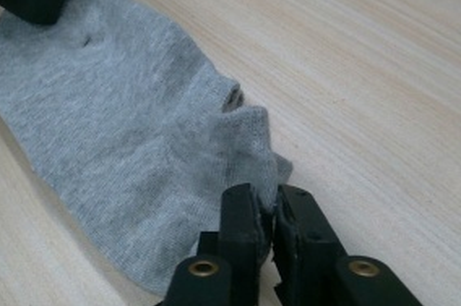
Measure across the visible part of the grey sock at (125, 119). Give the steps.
Physical span ≈ 7.8 cm
Edge pixels: (49, 182), (203, 56)
Span in the image = √((203 − 49)² + (182 − 56)²) = 199 px
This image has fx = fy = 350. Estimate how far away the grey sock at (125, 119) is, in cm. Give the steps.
Distance = focal length × physical span / span in the image = 350 × 7.8 / 199 = 13.7 cm
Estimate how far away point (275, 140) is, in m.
0.147
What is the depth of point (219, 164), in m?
0.111
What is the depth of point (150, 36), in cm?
14.2
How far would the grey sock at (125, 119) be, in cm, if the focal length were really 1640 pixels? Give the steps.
Distance = focal length × physical span / span in the image = 1640 × 7.8 / 199 = 64.3 cm
